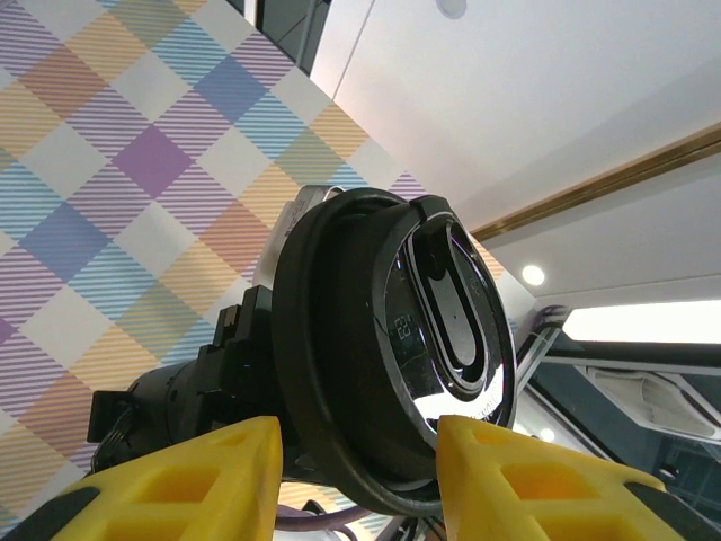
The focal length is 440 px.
**If I'm looking through this camera, how far away is the point at column 668, row 271? Answer in m.**
2.15 m.

**Say how much deeper the point at column 64, row 392 sits than the point at column 402, row 342. Answer in m.**
0.53 m.

**distance the point at column 197, row 377 and the point at column 454, row 60
Answer in m.**
1.89 m.

**Depth of the point at column 675, row 153 from the viewer? Answer in m.**
1.62 m.

**What is the distance between the camera and the point at column 197, row 377? Answer in m.**
0.17 m.

**What's the z-distance of the point at column 346, row 71 from the camera? Answer in m.**
2.22 m.

